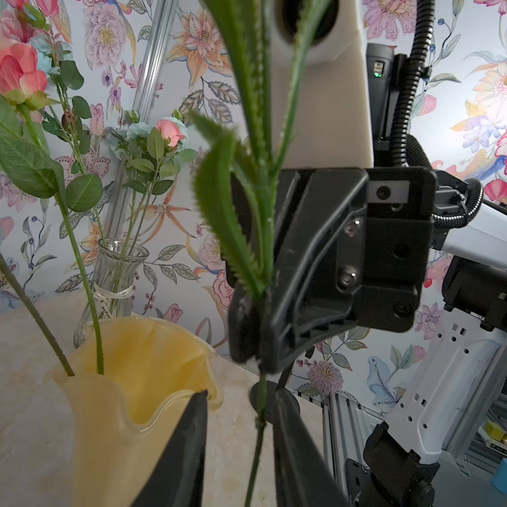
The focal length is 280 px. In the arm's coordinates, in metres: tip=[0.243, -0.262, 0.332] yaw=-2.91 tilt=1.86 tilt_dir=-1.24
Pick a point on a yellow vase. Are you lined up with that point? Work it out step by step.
Yellow vase: pixel (159, 375)
Where the gripper would land if it went straight down: (241, 407)
Gap right in the image ≈ -0.051 m
Gap up in the image ≈ 0.207 m
Image right, in the arm's axes = (cos(yaw), sin(yaw)) = (cos(-2.91), sin(-2.91)) = (-0.973, -0.230)
Image up, in the arm's axes = (-sin(yaw), cos(yaw)) = (0.230, -0.973)
Move = gap right × image right + gap up × image up = -0.051 × (-0.973, -0.230) + 0.207 × (0.230, -0.973) = (0.097, -0.190) m
New position = tip + move = (0.243, -0.262) + (0.097, -0.190) = (0.340, -0.452) m
Distance to move = √(0.097² + (-0.190)²) = 0.213 m
Lined up (within 0.02 m)? 0.213 ≥ 0.02, so no
